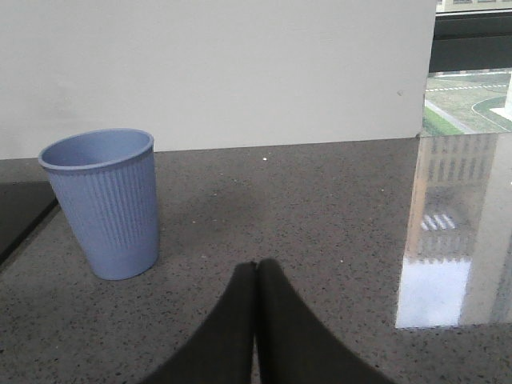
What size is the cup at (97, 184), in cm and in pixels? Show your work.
True size ≈ 12.2 cm
Edge pixels: (94, 131), (103, 278)
Size in pixels = √((103 - 94)² + (278 - 131)²) = 147 px
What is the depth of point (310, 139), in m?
0.59
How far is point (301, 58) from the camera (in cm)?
53.7
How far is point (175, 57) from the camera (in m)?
0.53
